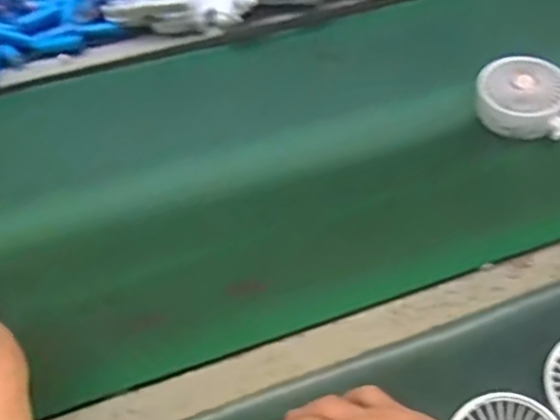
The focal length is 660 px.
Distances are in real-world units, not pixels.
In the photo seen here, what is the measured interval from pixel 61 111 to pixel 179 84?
11.8 centimetres

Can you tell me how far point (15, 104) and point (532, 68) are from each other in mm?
512

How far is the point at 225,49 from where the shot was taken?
0.77 metres

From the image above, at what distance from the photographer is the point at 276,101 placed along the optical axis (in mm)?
759

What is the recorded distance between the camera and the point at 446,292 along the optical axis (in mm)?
528

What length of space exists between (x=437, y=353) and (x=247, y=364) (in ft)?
0.49

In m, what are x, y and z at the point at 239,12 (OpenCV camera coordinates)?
(-0.036, -0.209, 0.756)

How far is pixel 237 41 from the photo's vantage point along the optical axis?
767 mm

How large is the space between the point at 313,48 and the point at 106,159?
256 millimetres

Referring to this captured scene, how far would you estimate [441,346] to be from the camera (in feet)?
1.58

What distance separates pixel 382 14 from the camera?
804mm

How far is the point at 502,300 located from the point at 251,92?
37.9cm

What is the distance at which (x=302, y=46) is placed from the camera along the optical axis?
77.1 cm

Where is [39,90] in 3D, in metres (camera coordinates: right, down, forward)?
(-0.233, -0.116, 0.743)

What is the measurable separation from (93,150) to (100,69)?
0.389 ft

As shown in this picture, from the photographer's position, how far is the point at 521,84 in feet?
2.04

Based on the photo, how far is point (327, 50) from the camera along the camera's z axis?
774 millimetres

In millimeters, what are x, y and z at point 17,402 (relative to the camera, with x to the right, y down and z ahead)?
(-152, 117, 422)
